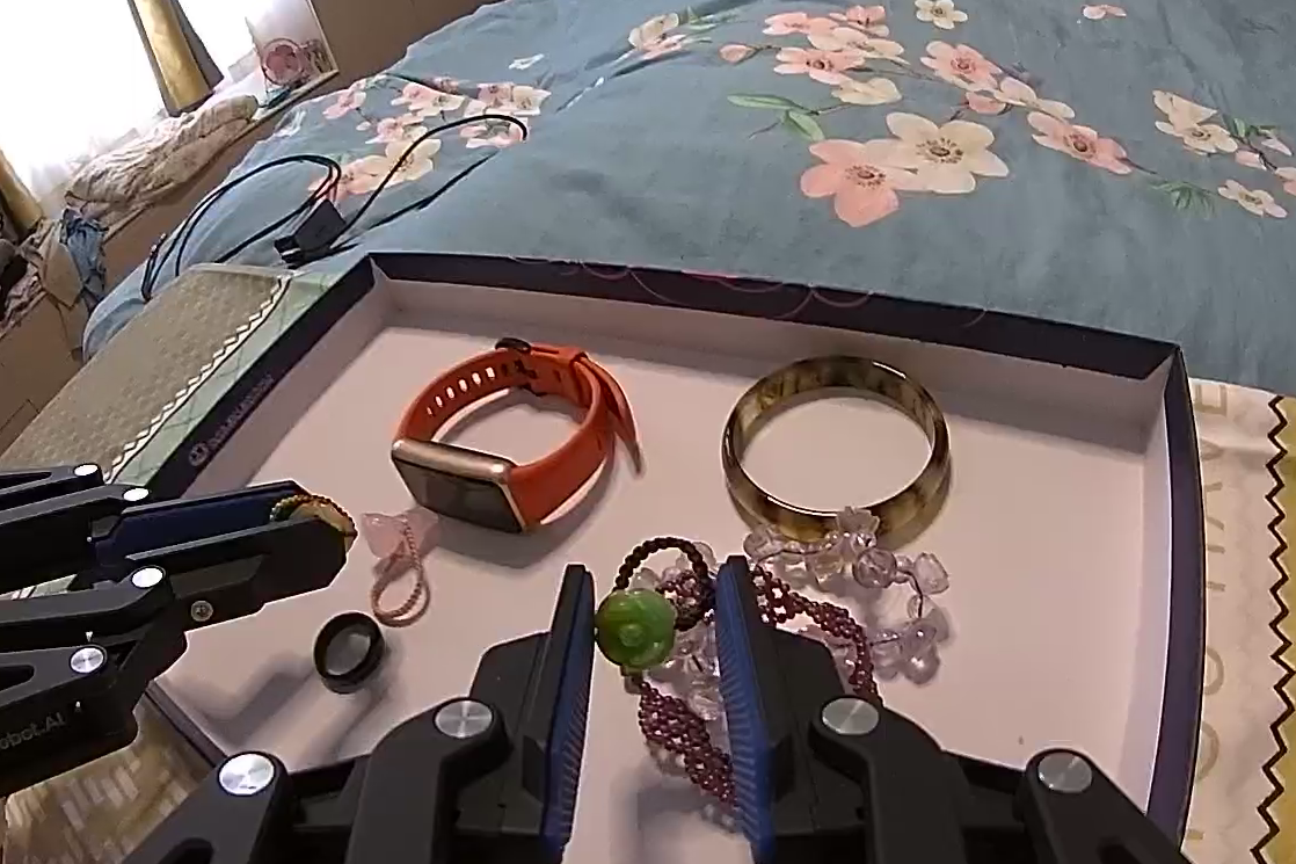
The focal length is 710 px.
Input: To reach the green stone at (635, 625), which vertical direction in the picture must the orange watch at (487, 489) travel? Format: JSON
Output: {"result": "down"}
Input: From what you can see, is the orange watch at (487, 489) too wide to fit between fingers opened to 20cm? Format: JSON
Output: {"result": false}
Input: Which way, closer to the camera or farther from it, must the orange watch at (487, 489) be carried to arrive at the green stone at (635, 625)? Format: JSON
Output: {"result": "closer"}
